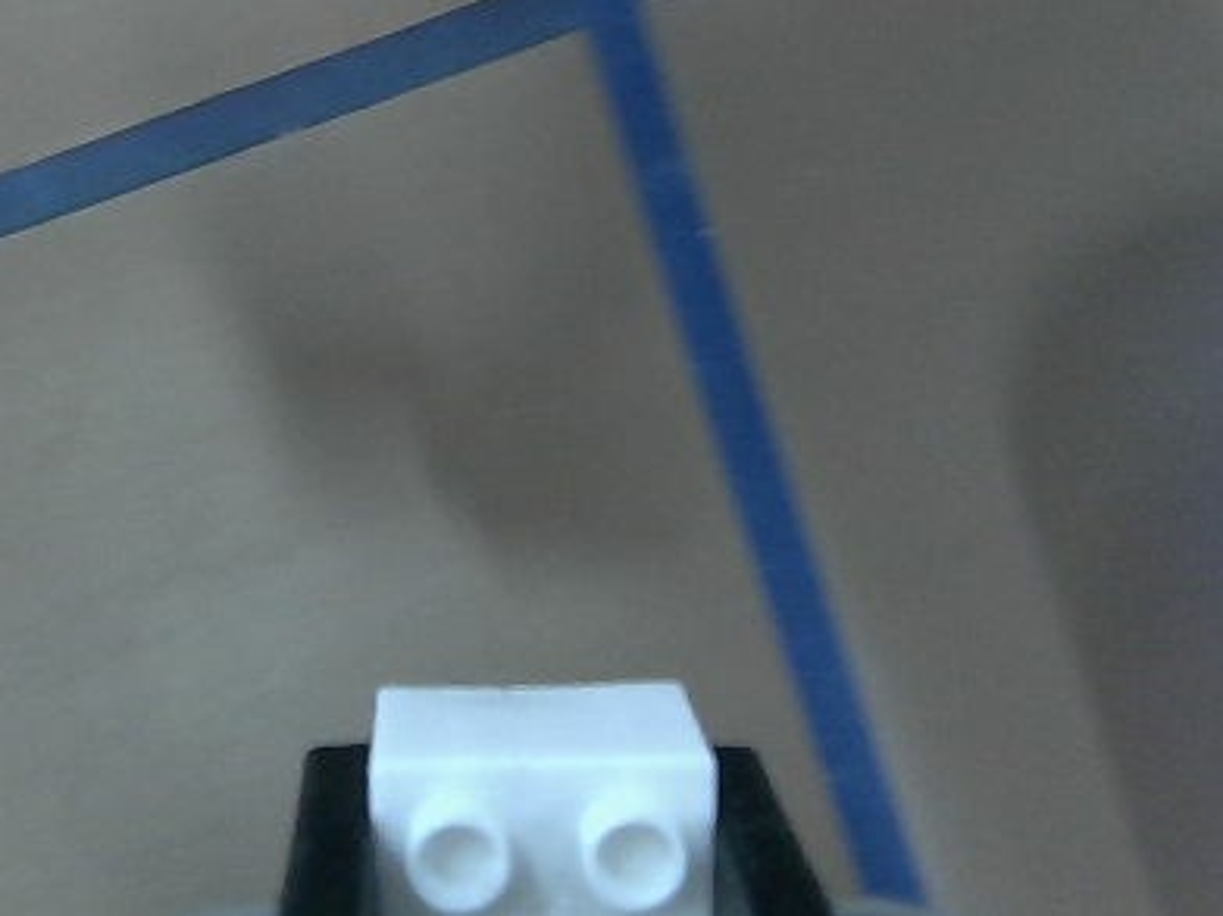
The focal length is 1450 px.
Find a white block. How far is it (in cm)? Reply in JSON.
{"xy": [545, 817], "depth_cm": 14.2}
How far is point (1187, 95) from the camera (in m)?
0.238
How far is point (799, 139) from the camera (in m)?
0.238
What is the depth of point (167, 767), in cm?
24.0
